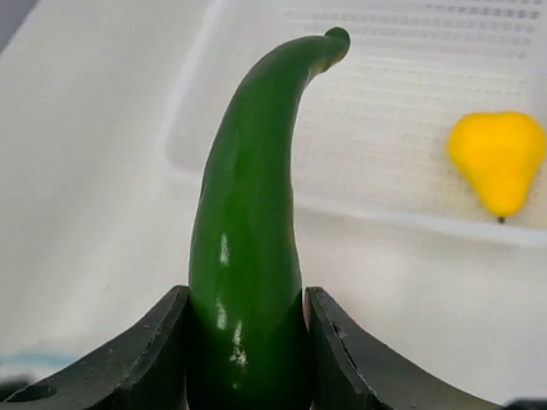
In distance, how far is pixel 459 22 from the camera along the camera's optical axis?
0.496 meters

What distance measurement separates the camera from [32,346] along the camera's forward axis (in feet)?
1.609

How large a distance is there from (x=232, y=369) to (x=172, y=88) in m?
0.528

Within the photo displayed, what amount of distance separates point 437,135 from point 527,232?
0.587 ft

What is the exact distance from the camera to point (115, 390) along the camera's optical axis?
0.237 feet

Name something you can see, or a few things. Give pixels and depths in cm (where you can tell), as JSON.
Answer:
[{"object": "white mesh basket", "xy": [200, 97]}, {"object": "slim green chili", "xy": [251, 238], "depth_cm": 13.5}, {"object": "yellow pepper", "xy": [495, 158], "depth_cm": 40.6}]

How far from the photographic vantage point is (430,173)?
1.566ft

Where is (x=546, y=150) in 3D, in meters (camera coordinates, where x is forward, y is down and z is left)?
(0.429, -0.046, -0.232)

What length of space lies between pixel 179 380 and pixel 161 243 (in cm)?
41.2

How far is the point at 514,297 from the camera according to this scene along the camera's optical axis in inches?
16.38

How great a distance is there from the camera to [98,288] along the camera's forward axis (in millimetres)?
505

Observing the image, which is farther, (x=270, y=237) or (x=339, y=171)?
(x=339, y=171)

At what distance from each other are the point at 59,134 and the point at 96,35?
0.520 ft

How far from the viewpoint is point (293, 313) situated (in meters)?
0.130

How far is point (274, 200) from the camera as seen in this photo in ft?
0.474

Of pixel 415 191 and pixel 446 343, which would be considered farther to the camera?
pixel 415 191

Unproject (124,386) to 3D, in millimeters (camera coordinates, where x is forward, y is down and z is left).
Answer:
(75, 28, 23)

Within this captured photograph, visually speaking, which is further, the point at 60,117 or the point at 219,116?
the point at 60,117
